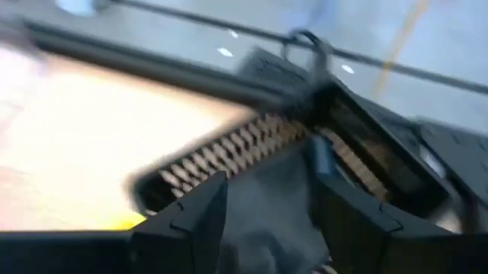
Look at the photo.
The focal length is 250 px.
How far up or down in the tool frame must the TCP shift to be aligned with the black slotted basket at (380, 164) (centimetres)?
2.2 centimeters down
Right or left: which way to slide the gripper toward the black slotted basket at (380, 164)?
right
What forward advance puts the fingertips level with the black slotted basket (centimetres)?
6.1 centimeters
